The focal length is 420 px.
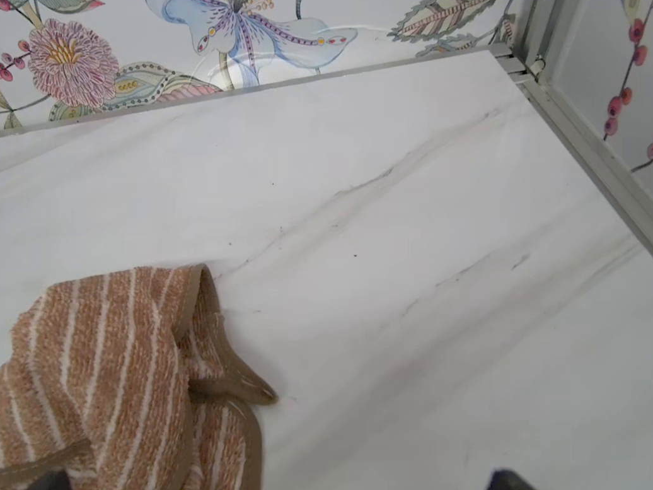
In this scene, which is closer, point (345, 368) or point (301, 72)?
point (345, 368)

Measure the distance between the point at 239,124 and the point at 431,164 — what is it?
168 mm

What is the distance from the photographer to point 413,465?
0.202m

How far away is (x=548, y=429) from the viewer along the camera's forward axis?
212 mm

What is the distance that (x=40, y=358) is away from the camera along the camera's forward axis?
16.0 centimetres

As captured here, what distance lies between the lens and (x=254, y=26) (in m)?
0.422

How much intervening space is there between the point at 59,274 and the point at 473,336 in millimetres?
272

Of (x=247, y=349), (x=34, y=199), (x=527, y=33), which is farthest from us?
(x=527, y=33)

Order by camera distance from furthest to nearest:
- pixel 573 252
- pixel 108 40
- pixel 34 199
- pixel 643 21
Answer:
pixel 108 40, pixel 643 21, pixel 34 199, pixel 573 252

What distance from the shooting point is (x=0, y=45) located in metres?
0.384

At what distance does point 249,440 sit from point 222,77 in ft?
1.171

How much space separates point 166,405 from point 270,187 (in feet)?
0.590

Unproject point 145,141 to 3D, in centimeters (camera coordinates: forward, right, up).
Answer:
(36.8, -16.5, 8.7)

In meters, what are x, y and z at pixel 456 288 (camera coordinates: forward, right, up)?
(0.262, 0.075, -0.024)

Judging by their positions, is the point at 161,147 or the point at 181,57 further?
the point at 181,57

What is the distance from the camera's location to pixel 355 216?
301 mm

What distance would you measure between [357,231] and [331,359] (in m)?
0.091

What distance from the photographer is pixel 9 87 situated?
409 mm

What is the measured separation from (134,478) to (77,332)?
0.209ft

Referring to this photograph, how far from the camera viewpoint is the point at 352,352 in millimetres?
238

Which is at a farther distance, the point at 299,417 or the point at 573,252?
the point at 573,252

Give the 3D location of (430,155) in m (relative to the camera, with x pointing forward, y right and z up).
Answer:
(0.338, 0.076, 0.063)

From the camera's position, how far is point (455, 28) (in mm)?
460
